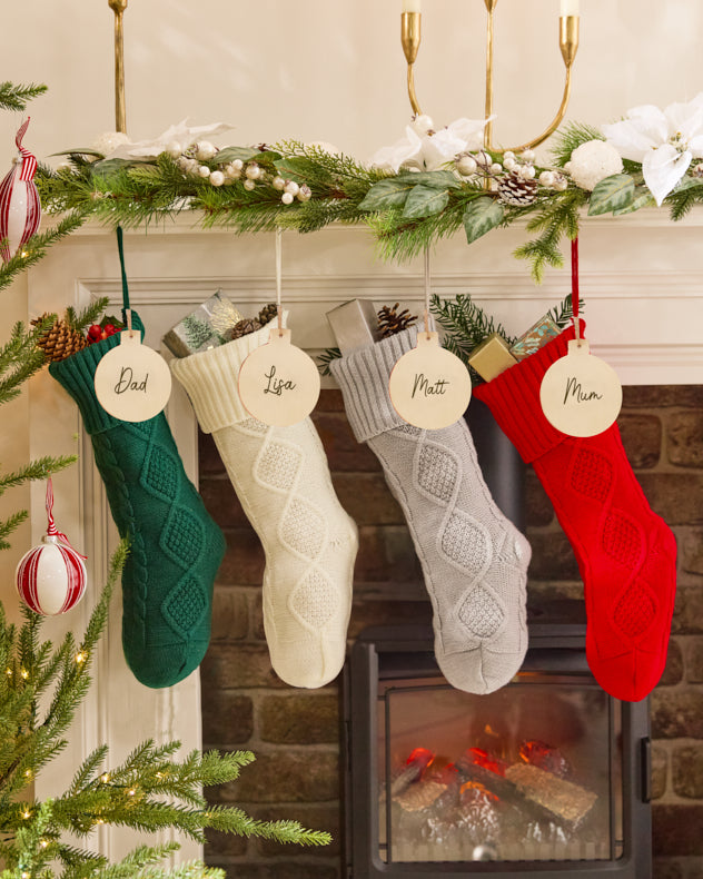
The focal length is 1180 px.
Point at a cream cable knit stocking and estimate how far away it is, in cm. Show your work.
Pixel: (281, 514)
Edges: (225, 347), (335, 674)
Span in pixels = sqrt((335 - 225)^2 + (674 - 347)^2) = 345 px
Real span: about 43.3 cm
Depth = focal length * real span / span in pixels = 1180 * 43.3 / 345 = 148.1 cm
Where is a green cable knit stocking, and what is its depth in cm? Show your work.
Pixel: (152, 532)
Edges: (99, 342), (189, 672)
Span in pixels = sqrt((189 - 99)^2 + (672 - 342)^2) = 342 px
Real span: about 42.7 cm
Depth = focal length * real span / span in pixels = 1180 * 42.7 / 342 = 147.3 cm
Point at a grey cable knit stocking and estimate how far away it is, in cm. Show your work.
Pixel: (447, 526)
Edges: (370, 346), (511, 677)
Span in pixels = sqrt((511 - 370)^2 + (677 - 346)^2) = 360 px
Real span: about 45.0 cm
Depth = focal length * real span / span in pixels = 1180 * 45.0 / 360 = 147.5 cm
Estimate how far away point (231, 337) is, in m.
1.48
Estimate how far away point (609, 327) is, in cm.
154.7
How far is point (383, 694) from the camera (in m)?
1.70
